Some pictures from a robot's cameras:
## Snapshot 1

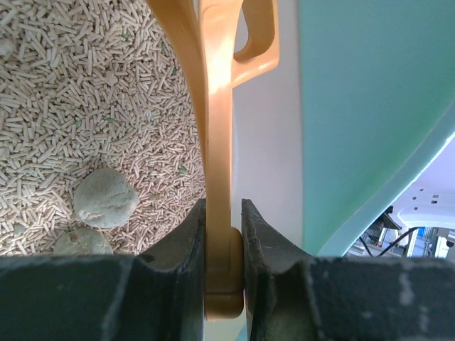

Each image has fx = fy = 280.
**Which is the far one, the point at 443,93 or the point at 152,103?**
The point at 152,103

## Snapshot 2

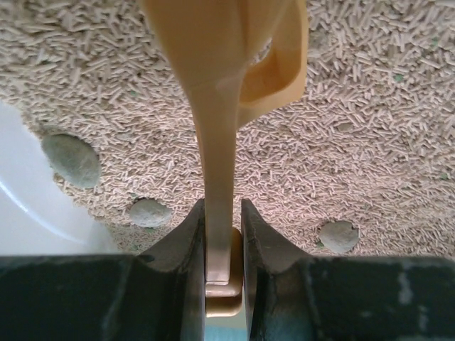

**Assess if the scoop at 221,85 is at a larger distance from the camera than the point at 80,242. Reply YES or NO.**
NO

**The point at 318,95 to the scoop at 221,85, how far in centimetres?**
Around 7.8 cm

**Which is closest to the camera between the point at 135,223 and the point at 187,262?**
The point at 187,262

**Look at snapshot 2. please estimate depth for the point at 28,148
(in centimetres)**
Around 16.0 cm

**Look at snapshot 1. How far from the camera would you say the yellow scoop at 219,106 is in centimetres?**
Around 8.9 cm

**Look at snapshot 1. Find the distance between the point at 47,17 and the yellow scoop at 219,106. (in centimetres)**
Around 8.0 cm

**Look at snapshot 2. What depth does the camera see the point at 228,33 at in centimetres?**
Around 6.6 cm

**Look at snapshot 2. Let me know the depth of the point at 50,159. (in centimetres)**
Around 16.3 cm

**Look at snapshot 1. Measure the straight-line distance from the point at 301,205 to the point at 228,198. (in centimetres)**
Around 9.2 cm

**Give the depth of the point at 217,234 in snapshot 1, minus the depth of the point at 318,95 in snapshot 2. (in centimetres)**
-3.2 cm

